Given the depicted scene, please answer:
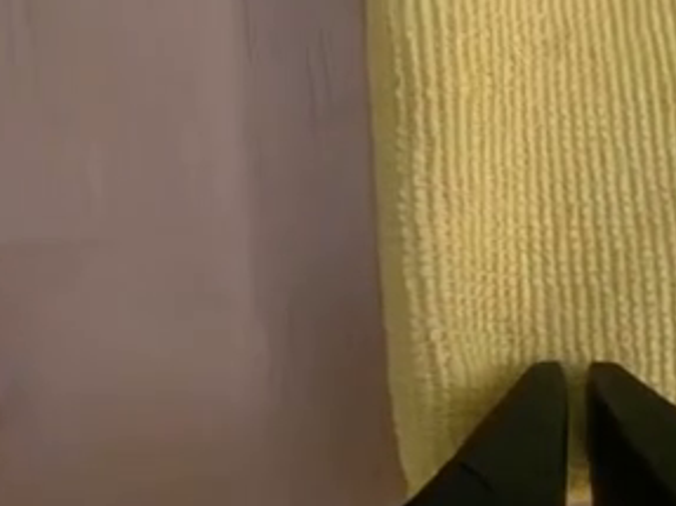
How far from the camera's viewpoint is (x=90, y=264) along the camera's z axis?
113mm

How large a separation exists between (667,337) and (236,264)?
6.1 centimetres

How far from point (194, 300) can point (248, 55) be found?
0.037 meters

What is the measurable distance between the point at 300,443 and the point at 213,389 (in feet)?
0.045

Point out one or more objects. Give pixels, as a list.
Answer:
- hem (578, 471)

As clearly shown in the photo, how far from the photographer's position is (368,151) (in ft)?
0.374

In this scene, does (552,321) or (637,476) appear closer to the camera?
(637,476)

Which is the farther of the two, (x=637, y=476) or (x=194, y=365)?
(x=194, y=365)

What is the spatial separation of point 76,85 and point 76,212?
0.73 inches

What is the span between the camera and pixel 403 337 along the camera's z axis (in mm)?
103

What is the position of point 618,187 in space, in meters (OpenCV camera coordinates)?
(0.040, -0.010, 0.104)

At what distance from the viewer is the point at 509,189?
0.345 ft

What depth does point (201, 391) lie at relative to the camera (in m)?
0.109

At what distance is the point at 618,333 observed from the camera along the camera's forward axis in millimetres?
100

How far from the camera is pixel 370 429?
4.19 inches

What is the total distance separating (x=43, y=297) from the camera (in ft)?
0.370

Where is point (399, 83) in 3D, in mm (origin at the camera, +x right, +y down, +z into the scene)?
(9, -24, 107)
